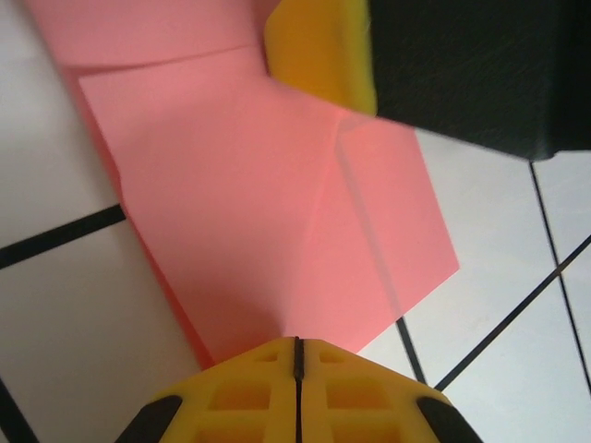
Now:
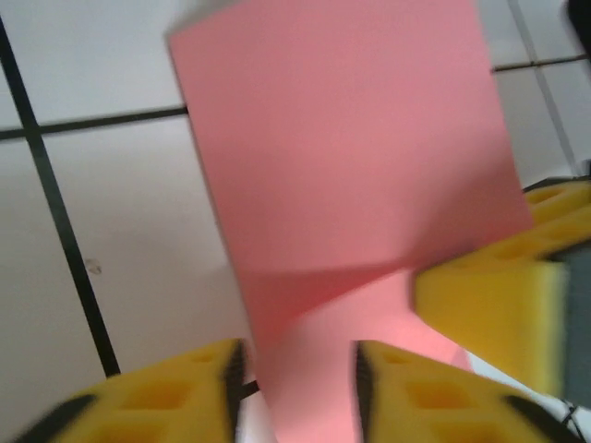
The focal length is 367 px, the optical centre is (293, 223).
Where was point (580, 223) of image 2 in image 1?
out of view
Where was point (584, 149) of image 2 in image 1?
out of view
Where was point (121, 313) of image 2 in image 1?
out of view
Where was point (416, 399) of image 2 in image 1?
on the gripper
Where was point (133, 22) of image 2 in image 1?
out of view
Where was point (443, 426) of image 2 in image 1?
on the gripper
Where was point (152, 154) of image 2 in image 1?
out of view
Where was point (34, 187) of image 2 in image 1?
out of view
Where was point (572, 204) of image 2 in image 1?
out of view
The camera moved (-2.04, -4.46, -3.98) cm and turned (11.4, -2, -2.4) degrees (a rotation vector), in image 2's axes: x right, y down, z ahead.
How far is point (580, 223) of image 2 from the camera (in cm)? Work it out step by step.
Match in image 1: out of view, so can't triangulate
Depth ≈ 9.7 cm
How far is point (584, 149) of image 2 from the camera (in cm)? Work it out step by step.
Match in image 1: out of view, so can't triangulate
Depth ≈ 26.6 cm
